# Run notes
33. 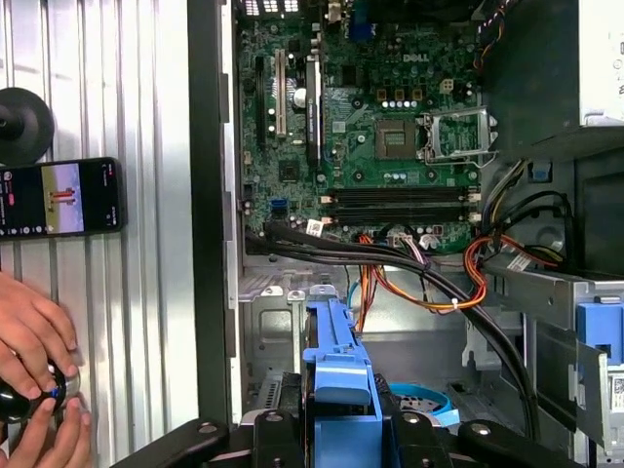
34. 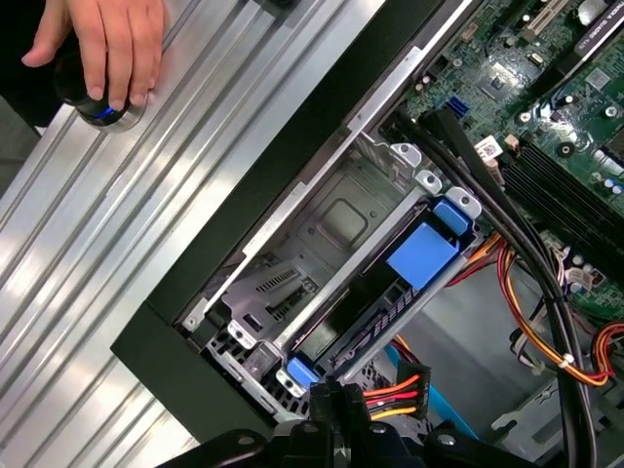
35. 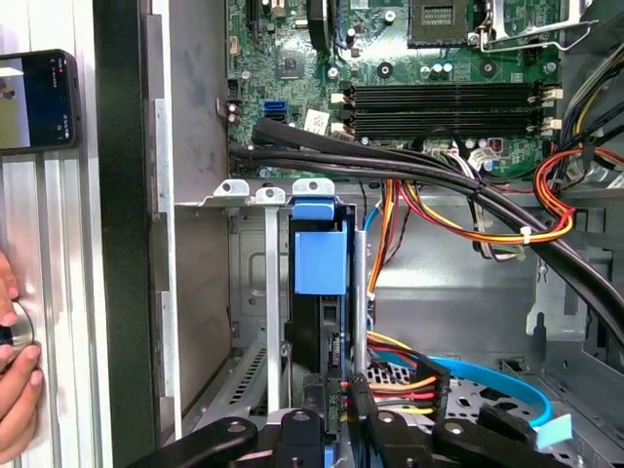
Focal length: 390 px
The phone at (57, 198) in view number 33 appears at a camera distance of 40.6 cm.
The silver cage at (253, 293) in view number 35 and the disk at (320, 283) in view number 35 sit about 17.5 cm from each other.
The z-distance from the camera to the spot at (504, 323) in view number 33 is 36.2 cm.
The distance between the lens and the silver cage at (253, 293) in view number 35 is 32.6 cm.
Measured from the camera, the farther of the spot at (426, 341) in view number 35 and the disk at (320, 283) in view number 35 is the spot at (426, 341) in view number 35.
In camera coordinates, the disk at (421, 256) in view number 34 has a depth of 18.0 cm.
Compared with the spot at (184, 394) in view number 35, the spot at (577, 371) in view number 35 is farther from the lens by 5.1 cm.
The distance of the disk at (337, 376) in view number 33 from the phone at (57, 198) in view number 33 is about 40.6 cm.
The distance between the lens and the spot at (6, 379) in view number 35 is 32.7 cm.
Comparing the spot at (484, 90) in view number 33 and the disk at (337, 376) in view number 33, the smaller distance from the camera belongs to the disk at (337, 376) in view number 33.
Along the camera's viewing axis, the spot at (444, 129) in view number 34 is 25.0 cm out.
